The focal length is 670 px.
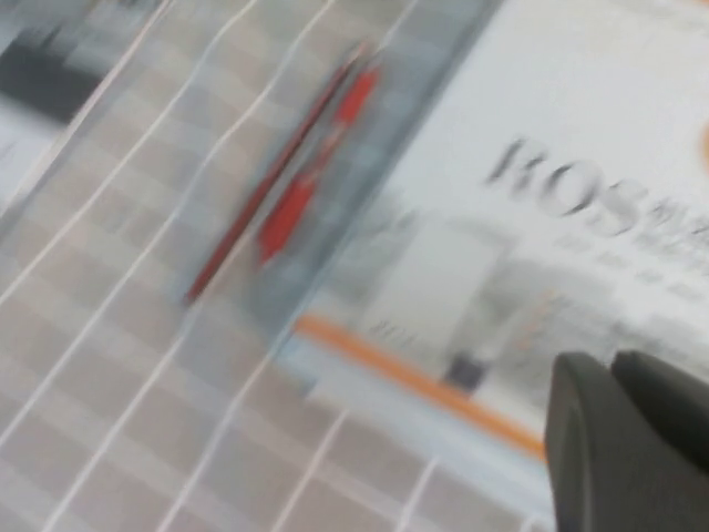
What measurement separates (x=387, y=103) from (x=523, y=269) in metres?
0.147

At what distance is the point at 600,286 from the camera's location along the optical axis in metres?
0.296

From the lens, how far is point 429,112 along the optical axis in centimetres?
34.3

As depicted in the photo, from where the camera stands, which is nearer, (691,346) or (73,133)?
(691,346)

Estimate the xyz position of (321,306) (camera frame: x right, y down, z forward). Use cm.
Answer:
(-1.1, 1.5, 30.3)

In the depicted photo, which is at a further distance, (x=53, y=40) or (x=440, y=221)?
(x=53, y=40)

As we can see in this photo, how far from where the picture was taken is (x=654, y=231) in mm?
306

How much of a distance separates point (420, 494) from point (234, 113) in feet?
0.792

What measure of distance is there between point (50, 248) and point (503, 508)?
27.1 centimetres

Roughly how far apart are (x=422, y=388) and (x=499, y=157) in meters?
0.122

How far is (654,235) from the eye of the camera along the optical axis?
30.5 cm

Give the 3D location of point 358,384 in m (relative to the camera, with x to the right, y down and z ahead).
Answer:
(0.006, 0.050, 0.304)

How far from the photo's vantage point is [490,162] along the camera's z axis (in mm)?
327

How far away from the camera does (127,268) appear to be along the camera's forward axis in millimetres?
363

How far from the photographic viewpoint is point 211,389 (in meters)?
0.329

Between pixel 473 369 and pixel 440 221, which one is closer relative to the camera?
pixel 473 369

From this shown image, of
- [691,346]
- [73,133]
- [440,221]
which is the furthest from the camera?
[73,133]

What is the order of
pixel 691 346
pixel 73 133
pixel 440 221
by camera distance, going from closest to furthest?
pixel 691 346 < pixel 440 221 < pixel 73 133

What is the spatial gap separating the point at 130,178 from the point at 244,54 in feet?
0.350

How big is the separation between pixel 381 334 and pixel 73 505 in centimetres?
16.3

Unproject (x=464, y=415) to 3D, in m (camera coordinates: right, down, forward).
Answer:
(0.049, 0.059, 0.277)

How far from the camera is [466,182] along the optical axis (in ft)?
1.062

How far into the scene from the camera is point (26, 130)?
40.9cm
